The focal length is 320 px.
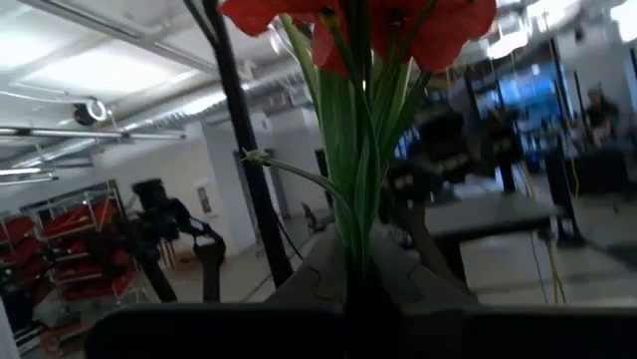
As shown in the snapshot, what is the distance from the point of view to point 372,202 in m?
0.093

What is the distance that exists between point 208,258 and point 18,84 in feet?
13.259

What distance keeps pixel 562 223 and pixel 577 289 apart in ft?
3.550

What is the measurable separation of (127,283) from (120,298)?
283mm

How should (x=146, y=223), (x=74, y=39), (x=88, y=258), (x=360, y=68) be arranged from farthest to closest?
(x=88, y=258) → (x=74, y=39) → (x=146, y=223) → (x=360, y=68)

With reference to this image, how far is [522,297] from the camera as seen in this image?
7.436ft

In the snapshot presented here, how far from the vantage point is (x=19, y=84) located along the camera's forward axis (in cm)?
345.0

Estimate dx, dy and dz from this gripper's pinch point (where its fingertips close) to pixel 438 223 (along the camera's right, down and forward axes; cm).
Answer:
(44.5, 14.6, 114.7)

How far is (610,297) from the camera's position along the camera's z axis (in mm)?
2052

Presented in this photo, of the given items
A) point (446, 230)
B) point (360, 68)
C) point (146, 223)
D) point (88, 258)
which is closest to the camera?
point (360, 68)

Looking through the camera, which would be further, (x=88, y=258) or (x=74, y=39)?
(x=88, y=258)

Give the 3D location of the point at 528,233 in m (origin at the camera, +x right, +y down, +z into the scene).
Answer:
(0.692, 0.175, 1.074)

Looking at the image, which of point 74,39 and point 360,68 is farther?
point 74,39

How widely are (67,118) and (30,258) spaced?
1883 mm

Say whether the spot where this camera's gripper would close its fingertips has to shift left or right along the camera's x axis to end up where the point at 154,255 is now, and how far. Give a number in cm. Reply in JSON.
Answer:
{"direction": "left", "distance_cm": 33.8}

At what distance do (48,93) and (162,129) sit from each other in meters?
1.439

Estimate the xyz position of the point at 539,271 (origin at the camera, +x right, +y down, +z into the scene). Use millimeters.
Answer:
(1743, 719, 2553)

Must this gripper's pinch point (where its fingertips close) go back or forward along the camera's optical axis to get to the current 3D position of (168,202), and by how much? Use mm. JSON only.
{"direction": "forward", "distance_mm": 601}

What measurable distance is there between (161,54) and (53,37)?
86.8 centimetres

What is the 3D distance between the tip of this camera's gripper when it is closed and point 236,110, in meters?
0.662

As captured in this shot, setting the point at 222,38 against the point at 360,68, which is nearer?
the point at 360,68

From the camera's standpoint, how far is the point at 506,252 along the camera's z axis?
10.051ft

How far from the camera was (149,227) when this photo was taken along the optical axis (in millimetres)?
627

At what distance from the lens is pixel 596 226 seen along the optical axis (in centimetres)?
313.5

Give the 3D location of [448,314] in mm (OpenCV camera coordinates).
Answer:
(18, 19, 45)

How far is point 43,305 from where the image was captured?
13.218 feet

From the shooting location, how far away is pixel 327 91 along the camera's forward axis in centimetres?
9.4
